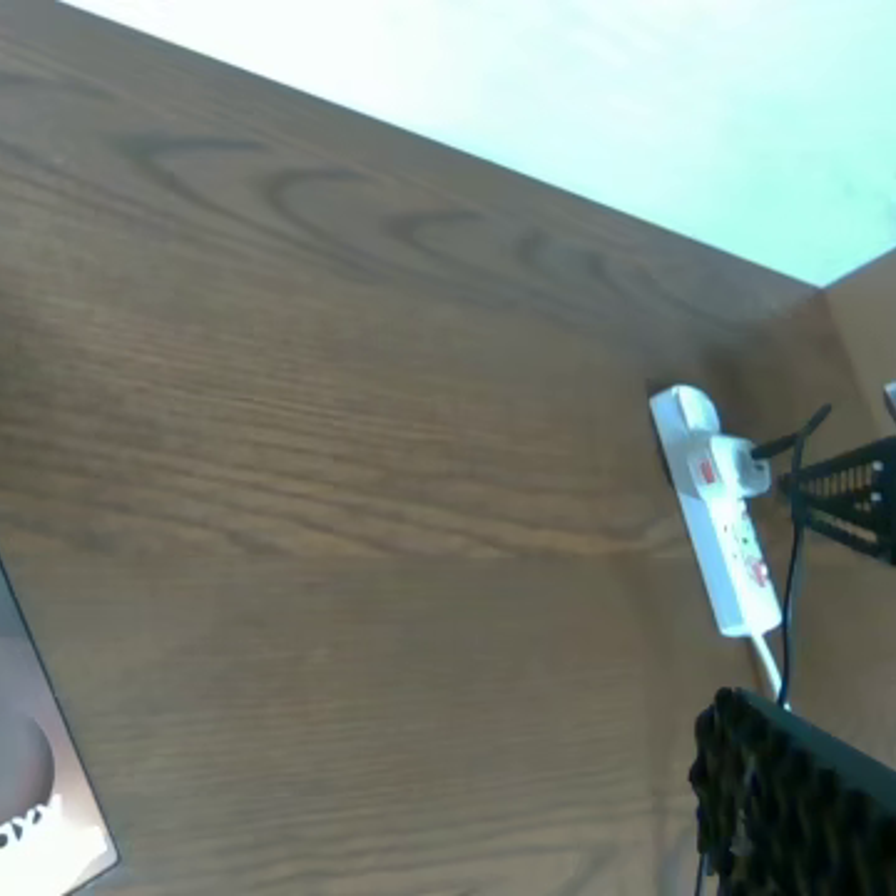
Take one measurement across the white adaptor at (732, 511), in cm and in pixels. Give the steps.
Real span: about 20.0 cm
Edge pixels: (693, 388), (769, 628)
Span in the image = sqrt((769 - 693)^2 + (628 - 388)^2) = 252 px
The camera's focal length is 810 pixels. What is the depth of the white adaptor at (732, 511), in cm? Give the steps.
Distance from the camera = focal length * real span / span in the image = 810 * 20.0 / 252 = 64.3 cm
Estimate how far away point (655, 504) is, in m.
0.641
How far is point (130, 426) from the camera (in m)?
0.414
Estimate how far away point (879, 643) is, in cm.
75.6
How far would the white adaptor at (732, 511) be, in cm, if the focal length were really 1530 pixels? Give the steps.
Distance from the camera = focal length * real span / span in the image = 1530 * 20.0 / 252 = 121.4 cm
